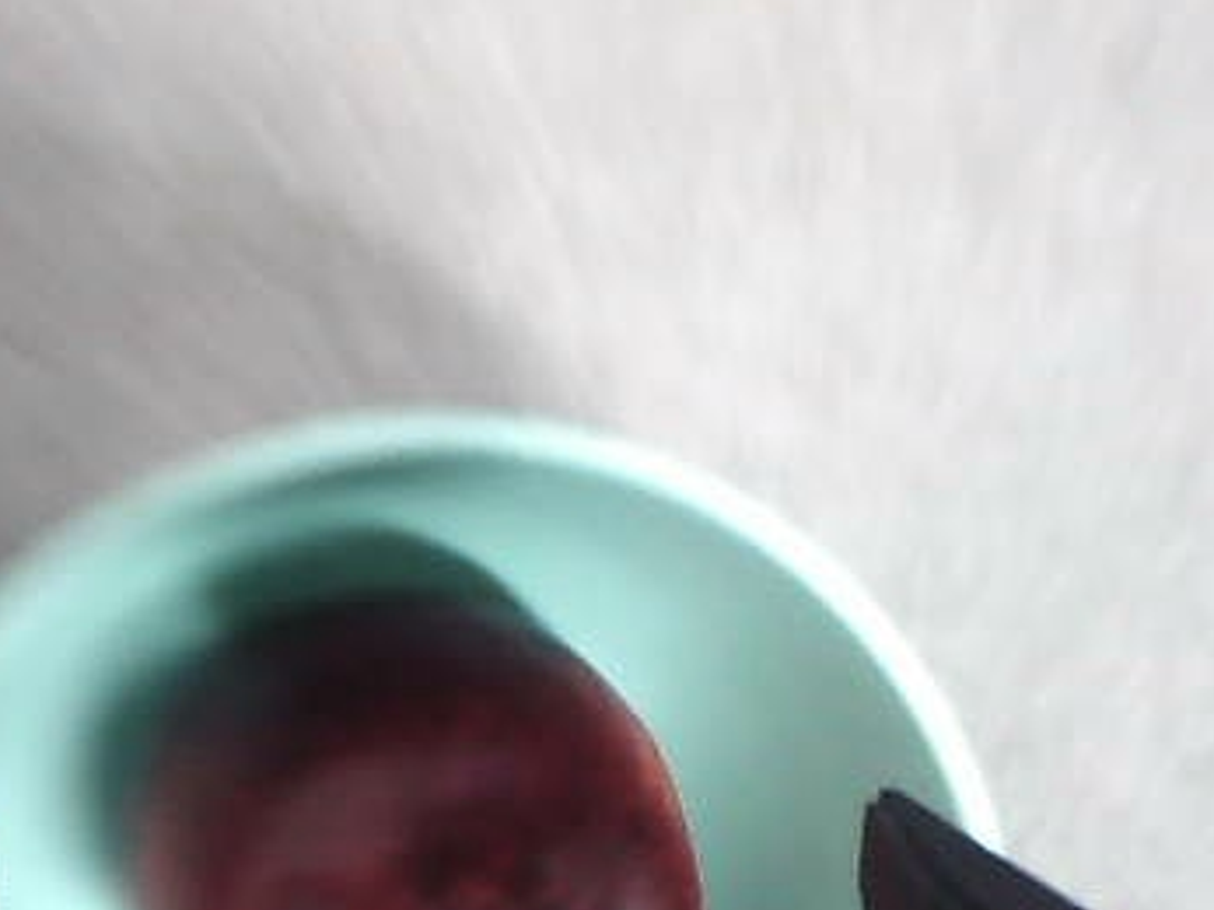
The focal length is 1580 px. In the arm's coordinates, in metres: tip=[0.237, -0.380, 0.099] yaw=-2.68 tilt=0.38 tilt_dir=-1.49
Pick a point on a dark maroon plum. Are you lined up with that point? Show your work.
Dark maroon plum: at (421, 873)
Spot straight below the gripper: (396, 773)
Error right in the picture ≈ 0.001 m
Error up in the picture ≈ -0.008 m
Picture right, in the arm's axes = (cos(yaw), sin(yaw)) = (cos(-2.68), sin(-2.68)) = (-0.895, -0.445)
Picture up, in the arm's axes = (-sin(yaw), cos(yaw)) = (0.445, -0.895)
Move = error right * picture right + error up * picture up = 0.001 * (-0.895, -0.445) + (-0.008) * (0.445, -0.895) = (-0.004, 0.007) m
New position = tip + move = (0.237, -0.380) + (-0.004, 0.007) = (0.233, -0.373) m
Distance to move = sqrt((-0.004)^2 + 0.007^2) = 0.008 m
Lined up (within 0.02 m)? 0.008 < 0.02, so yes
